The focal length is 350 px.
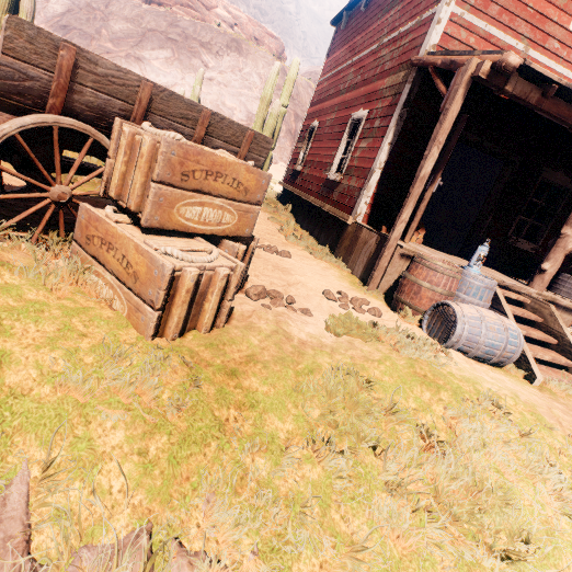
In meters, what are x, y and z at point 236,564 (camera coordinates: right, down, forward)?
(-0.20, 1.09, 1.43)

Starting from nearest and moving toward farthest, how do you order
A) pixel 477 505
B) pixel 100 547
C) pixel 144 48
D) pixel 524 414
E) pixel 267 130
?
pixel 100 547 → pixel 477 505 → pixel 524 414 → pixel 267 130 → pixel 144 48

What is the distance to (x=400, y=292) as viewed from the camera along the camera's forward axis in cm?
504

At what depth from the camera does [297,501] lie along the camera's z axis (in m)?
1.77

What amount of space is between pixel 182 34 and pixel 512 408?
40.7m

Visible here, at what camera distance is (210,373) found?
6.90 feet

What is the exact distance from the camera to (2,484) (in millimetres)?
1194

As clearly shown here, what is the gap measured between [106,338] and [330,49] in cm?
1443

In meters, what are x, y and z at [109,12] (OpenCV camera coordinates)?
(-17.87, -27.60, 33.18)

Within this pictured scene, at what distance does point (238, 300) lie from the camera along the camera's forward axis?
3232mm

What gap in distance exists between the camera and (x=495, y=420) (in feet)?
9.57

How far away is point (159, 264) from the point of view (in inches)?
76.2

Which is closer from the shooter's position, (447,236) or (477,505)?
(477,505)

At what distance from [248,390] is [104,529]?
1026mm

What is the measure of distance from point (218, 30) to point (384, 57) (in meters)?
35.0

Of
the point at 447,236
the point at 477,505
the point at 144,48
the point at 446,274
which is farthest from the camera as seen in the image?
the point at 144,48

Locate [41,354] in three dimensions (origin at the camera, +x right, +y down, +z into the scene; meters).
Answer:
(-1.12, 0.31, 1.57)

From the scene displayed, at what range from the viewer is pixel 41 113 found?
2.44 metres

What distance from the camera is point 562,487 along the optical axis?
2.51 meters

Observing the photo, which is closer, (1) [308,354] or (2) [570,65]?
(1) [308,354]

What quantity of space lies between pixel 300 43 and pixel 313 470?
93.1 m

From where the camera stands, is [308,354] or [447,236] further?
[447,236]

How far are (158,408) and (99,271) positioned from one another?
43.9 inches
